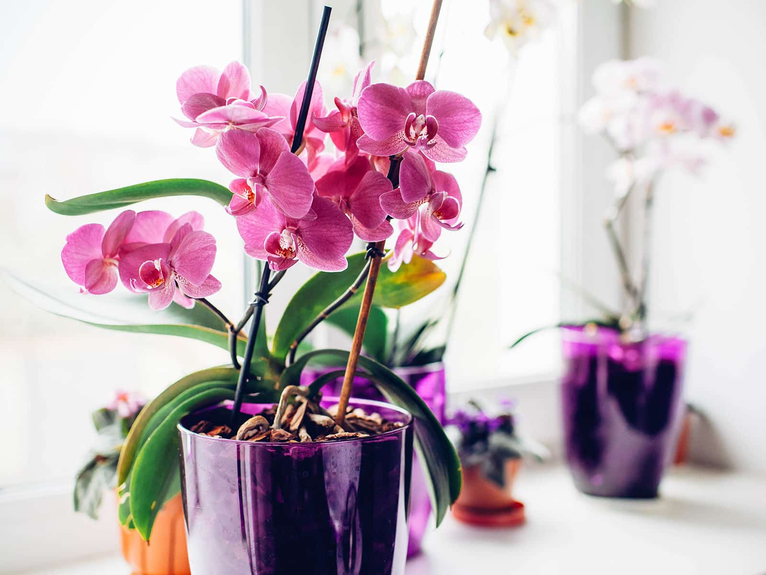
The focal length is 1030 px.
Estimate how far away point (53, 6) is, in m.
0.934
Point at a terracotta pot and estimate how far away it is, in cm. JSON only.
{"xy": [489, 499], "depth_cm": 103.7}
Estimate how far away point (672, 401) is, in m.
1.093
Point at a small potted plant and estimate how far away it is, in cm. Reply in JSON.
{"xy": [622, 339], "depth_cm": 111.7}
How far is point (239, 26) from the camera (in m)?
1.027
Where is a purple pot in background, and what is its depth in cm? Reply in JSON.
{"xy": [436, 405], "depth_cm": 92.9}
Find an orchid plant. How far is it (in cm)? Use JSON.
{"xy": [643, 163], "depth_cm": 118.6}
